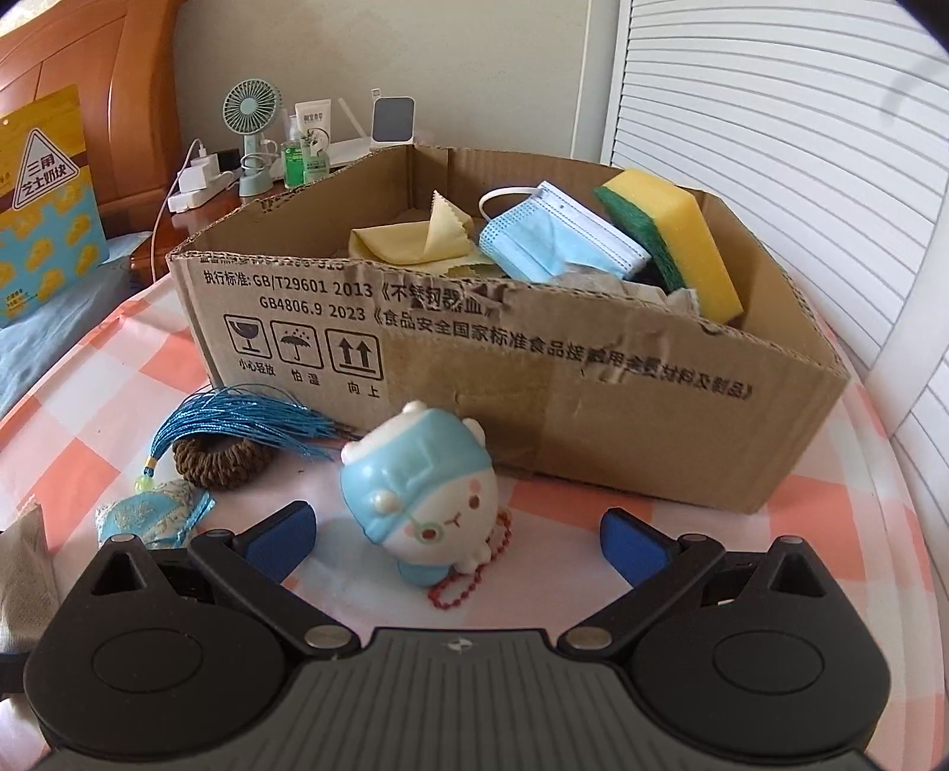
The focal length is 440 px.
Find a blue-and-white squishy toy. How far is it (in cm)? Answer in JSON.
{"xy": [424, 487], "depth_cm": 11.7}
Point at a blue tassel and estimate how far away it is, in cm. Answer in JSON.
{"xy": [238, 416], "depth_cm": 16.3}
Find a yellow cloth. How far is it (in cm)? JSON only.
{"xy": [410, 238], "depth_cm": 23.8}
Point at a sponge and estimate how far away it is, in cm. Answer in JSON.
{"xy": [682, 238], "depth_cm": 16.9}
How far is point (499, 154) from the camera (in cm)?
30.4
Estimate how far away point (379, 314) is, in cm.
13.4
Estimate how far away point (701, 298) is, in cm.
18.5
